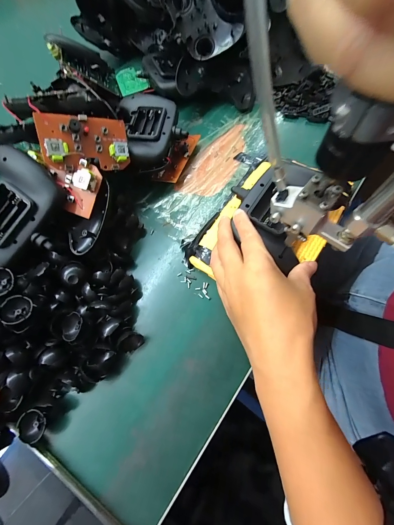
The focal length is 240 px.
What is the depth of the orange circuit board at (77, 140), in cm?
26.0
